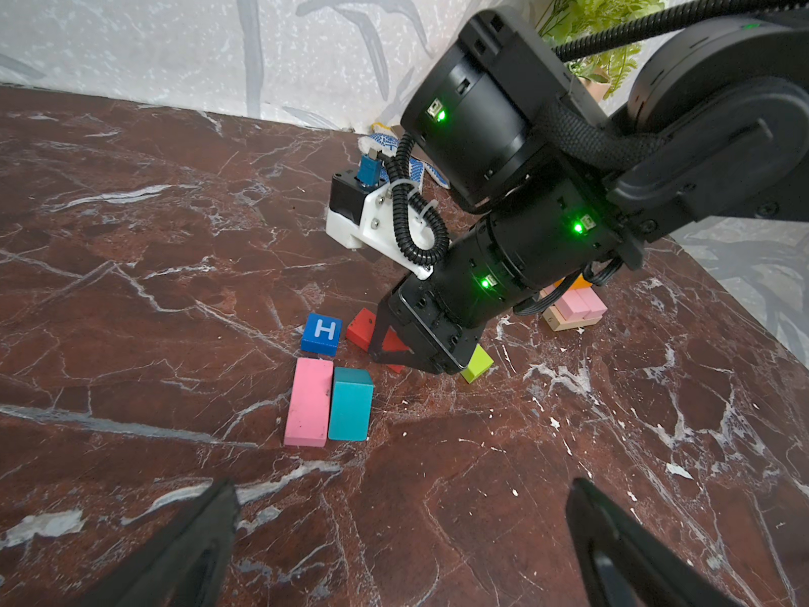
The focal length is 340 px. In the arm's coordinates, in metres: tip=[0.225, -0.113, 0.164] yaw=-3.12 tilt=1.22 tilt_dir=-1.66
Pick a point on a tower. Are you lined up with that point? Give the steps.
Tower: at (575, 310)
Where the gripper would land, going straight down: (323, 573)
Gap right in the picture ≈ 0.251 m
Gap up in the picture ≈ 0.232 m
Picture right, in the arm's axes = (cos(yaw), sin(yaw)) = (cos(-3.12), sin(-3.12)) = (-1.000, -0.022)
Picture up, in the arm's axes = (-sin(yaw), cos(yaw)) = (0.022, -1.000)
Move = gap right · picture right + gap up · picture up = 0.251 · (-1.000, -0.022) + 0.232 · (0.022, -1.000) = (-0.246, -0.238) m
Target = tip + move = (0.225, -0.113) + (-0.246, -0.238) = (-0.021, -0.351) m
Distance to move = √((-0.246)² + (-0.238)²) = 0.342 m
Lined up (within 0.02 m)? 0.342 ≥ 0.02, so no
